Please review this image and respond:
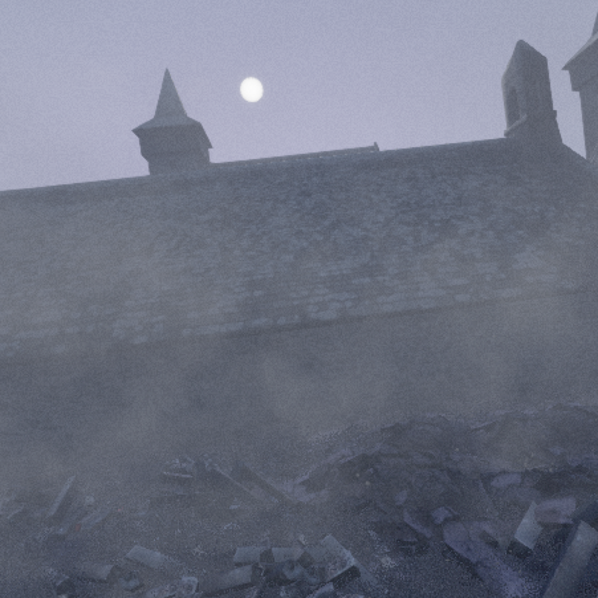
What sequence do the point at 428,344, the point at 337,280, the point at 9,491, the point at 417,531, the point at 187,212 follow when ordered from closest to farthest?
the point at 417,531
the point at 9,491
the point at 428,344
the point at 337,280
the point at 187,212

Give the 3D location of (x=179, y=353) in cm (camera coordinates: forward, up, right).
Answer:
(1128, -139, -306)

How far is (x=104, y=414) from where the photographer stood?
445 inches

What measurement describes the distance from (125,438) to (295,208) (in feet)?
28.9

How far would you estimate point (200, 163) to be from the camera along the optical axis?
30.5 meters

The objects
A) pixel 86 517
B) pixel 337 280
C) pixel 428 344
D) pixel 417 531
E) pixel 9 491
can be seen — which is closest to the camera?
pixel 417 531

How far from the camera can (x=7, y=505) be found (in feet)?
28.6

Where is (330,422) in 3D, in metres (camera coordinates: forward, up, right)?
(11.33, -3.25, 0.87)

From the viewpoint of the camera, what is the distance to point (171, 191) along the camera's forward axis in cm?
1692

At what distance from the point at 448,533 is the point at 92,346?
30.7 ft

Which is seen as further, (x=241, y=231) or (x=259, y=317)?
(x=241, y=231)

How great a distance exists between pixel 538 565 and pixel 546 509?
31.7 inches

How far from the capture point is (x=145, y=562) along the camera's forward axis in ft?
19.4

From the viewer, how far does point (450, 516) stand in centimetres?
555

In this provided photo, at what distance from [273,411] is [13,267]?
31.8 feet

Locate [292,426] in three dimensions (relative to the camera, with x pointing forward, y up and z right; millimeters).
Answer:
(11330, -3332, -144)

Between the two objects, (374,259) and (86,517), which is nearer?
(86,517)

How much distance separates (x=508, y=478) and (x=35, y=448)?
11.1 meters

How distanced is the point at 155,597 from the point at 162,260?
9.91 m

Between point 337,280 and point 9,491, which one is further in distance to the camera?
point 337,280

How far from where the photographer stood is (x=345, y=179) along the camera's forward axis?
16.3 m

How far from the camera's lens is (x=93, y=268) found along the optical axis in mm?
13562

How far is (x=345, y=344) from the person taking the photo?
444 inches
